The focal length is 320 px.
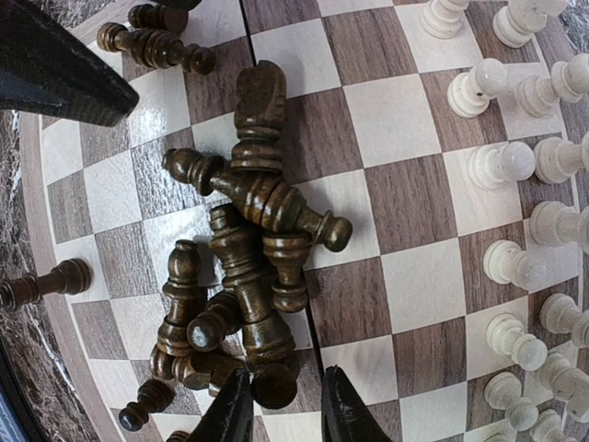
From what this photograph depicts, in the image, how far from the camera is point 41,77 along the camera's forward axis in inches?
1.71

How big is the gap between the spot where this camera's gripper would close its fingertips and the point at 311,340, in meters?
0.022

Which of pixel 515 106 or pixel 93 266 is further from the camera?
pixel 93 266

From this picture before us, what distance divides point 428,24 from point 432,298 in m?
0.102

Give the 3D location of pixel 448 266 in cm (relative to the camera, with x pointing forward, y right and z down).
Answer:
(10.3, 5.9, 1.6)

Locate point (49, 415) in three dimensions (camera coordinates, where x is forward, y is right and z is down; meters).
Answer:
(0.179, -0.200, 0.164)

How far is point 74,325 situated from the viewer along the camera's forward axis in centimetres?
13.2

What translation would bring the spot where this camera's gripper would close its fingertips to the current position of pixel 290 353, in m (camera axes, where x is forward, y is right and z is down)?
(0.010, 0.001, -0.006)

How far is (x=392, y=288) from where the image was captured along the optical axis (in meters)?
0.107

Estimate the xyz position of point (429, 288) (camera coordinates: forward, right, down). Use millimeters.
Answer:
(105, 52, 24)

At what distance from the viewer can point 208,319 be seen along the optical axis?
3.62 inches

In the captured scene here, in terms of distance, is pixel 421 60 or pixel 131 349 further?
pixel 131 349

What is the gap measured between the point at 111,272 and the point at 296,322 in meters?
0.084

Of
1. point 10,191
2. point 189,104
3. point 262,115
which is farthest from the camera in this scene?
point 10,191

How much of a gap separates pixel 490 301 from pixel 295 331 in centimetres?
7.6

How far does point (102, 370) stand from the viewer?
13.1cm

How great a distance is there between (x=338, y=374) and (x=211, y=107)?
0.102 m

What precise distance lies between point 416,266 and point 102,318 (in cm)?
13.9

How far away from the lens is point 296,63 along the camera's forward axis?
106mm

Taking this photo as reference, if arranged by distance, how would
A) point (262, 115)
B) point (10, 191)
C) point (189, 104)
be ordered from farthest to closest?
point (10, 191)
point (189, 104)
point (262, 115)

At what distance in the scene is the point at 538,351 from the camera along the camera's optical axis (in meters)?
0.075

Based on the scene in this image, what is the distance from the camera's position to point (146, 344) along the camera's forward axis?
0.125m

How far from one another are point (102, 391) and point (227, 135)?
14.7 centimetres

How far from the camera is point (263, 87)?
9.5cm

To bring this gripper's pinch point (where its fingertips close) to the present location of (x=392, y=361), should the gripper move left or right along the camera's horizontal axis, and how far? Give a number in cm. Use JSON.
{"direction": "right", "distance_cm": 4.0}

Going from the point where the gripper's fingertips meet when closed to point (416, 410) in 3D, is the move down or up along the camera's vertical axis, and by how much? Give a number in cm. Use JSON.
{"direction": "down", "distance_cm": 2.7}

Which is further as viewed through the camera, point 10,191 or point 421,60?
point 10,191
